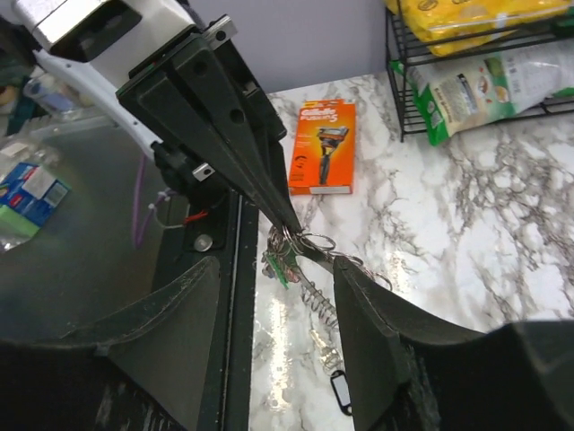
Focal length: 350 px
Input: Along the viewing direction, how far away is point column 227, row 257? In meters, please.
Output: 0.530
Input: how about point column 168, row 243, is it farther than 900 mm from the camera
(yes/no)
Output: No
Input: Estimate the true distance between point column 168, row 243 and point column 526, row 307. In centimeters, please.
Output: 50.1
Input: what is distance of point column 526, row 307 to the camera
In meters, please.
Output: 0.402
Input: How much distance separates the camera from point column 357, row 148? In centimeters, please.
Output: 58.8
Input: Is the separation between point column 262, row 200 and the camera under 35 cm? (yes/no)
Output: Yes
